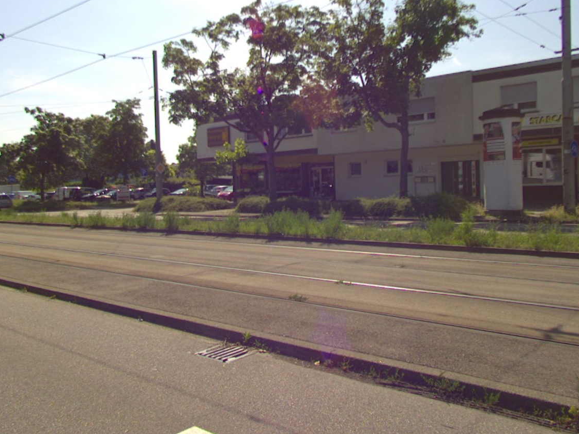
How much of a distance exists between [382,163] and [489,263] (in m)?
24.3

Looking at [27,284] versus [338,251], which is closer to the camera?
[27,284]

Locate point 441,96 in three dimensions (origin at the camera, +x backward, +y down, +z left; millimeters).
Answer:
(-28496, -6457, -8336)

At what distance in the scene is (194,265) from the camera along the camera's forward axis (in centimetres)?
1010

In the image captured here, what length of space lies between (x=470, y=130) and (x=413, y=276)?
21581 mm

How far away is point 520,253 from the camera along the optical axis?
396 inches

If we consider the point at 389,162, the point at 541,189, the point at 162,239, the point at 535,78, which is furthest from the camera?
the point at 389,162

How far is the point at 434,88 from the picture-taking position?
2867cm

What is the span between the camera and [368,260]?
1012cm

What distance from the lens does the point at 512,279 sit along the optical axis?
775 centimetres

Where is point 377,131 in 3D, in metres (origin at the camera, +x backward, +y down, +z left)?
(-31.05, -5.01, -5.27)

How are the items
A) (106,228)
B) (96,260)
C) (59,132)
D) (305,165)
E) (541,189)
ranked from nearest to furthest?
(96,260)
(106,228)
(541,189)
(305,165)
(59,132)

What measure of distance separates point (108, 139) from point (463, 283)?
44.0m

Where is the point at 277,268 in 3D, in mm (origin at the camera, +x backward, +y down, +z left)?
(-9376, 909, 231)

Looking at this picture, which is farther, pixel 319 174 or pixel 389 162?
pixel 319 174

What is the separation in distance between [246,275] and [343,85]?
15.3 meters

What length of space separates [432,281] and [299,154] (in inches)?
1089

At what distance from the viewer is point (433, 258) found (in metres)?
10.1

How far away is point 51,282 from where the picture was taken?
855 cm

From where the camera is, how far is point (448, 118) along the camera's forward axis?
28.3 metres

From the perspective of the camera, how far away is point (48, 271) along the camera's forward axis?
388 inches

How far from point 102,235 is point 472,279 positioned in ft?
44.0

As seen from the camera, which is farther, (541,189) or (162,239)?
(541,189)
